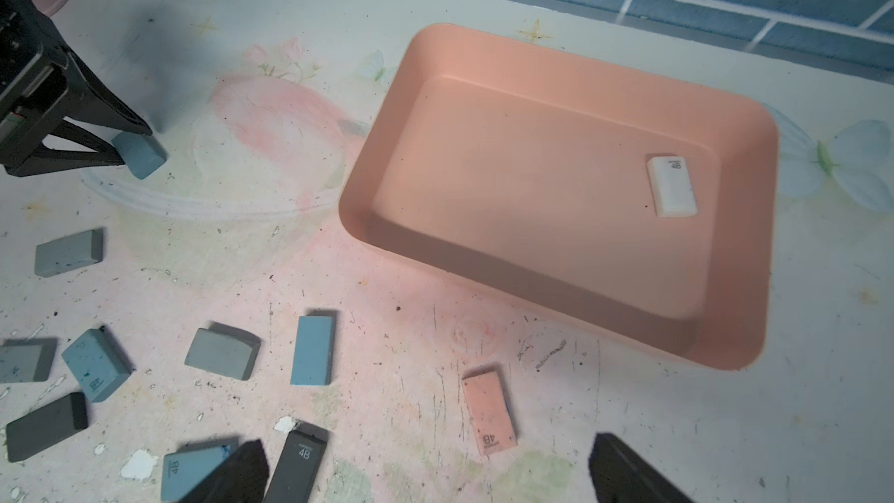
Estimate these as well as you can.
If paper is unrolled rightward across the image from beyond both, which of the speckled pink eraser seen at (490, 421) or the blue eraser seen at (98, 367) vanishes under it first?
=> The blue eraser.
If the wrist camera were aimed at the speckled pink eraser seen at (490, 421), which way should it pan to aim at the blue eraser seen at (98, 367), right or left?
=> Left.
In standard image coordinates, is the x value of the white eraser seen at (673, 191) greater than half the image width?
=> Yes.
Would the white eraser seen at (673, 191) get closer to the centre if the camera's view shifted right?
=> Yes.
